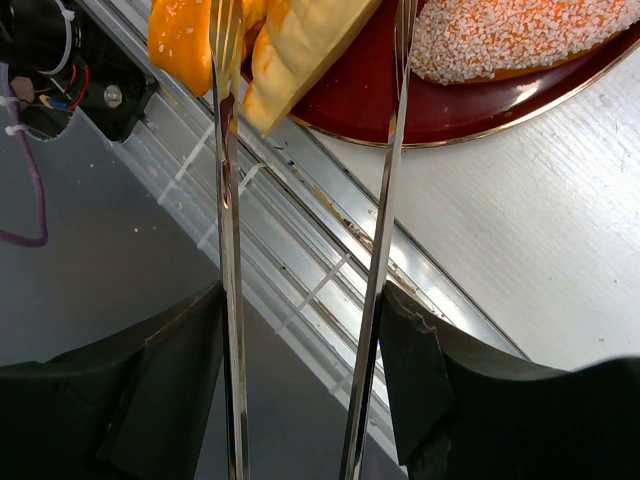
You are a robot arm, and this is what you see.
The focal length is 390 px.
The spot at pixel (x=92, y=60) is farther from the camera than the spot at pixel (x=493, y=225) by 0.076 meters.
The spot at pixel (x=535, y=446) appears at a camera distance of 0.048 meters.
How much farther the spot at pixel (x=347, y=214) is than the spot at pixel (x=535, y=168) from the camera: 0.055 meters.
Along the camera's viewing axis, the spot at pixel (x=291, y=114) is 0.254 meters out.
